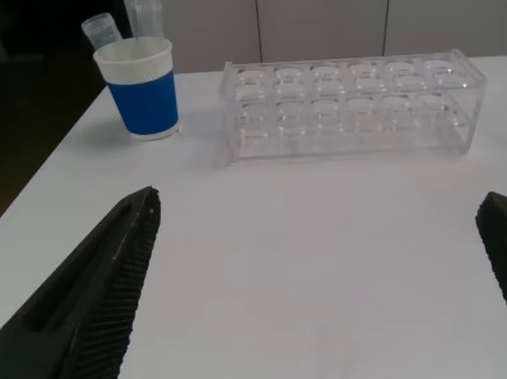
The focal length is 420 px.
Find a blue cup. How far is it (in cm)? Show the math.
Location: (151, 114)
Endpoints: (131, 38), (141, 139)
Span in pixels = √((141 - 131)² + (139 - 38)²) = 101 px
Real span ≈ 10.5 cm
Distance = focal length × real span / span in pixels = 420 × 10.5 / 101 = 43.7 cm
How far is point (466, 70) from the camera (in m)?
0.383
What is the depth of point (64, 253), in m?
0.332
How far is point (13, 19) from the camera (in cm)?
317.4
